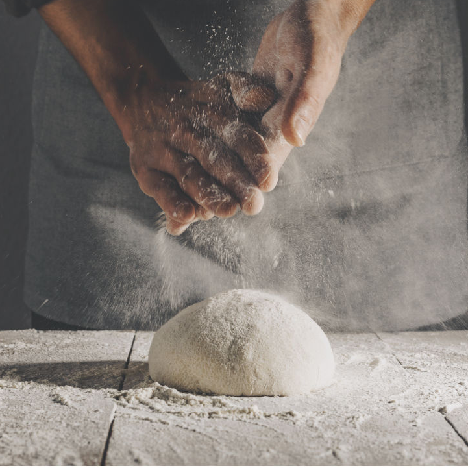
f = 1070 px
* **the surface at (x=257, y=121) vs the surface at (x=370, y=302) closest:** surface at (x=257, y=121)
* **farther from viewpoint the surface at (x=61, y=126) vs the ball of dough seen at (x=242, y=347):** surface at (x=61, y=126)
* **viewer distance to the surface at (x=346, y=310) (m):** 1.39
